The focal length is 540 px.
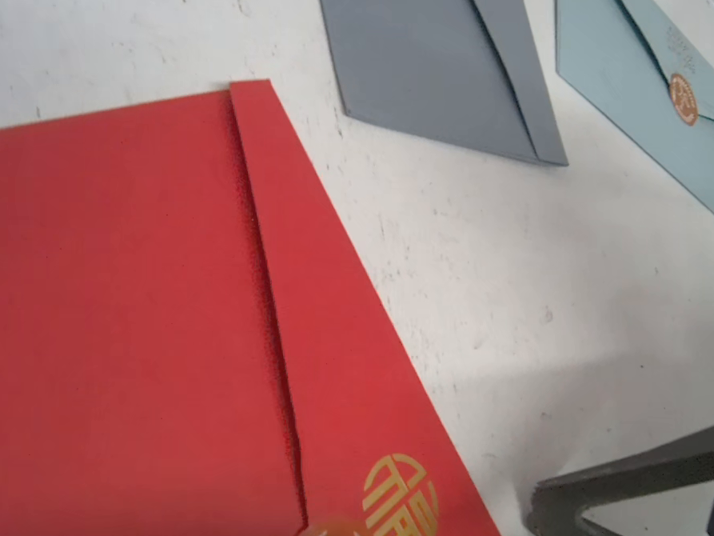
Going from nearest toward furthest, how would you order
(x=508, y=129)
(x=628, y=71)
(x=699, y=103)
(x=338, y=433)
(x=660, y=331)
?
(x=338, y=433)
(x=508, y=129)
(x=660, y=331)
(x=628, y=71)
(x=699, y=103)

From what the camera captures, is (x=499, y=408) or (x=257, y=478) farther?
(x=499, y=408)

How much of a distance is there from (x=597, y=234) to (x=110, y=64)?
200mm

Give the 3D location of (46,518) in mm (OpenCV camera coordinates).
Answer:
(-58, 44, 92)

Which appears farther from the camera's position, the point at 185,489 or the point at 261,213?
the point at 261,213

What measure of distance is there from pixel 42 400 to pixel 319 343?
6.7cm

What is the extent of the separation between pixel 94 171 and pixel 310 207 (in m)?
0.057

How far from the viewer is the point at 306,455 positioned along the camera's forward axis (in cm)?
12.7

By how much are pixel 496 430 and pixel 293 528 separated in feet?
0.259

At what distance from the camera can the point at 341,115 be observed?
7.04 inches

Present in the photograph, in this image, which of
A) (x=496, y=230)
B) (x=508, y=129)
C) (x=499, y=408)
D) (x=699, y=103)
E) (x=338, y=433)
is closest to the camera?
(x=338, y=433)

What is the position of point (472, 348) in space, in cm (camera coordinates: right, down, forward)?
(3.8, 2.6, 17.7)

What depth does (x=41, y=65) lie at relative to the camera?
0.417 ft

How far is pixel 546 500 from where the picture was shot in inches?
6.26

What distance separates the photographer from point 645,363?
23.6 cm

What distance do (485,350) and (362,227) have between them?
0.185ft

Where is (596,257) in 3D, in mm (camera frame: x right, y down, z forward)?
(102, -2, 241)

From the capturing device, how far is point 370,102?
188 mm

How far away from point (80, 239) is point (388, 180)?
3.82 inches

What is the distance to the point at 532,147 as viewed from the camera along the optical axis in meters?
0.237

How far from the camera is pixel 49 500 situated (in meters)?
0.093

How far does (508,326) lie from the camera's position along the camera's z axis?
0.626 feet

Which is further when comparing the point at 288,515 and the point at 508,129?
the point at 508,129
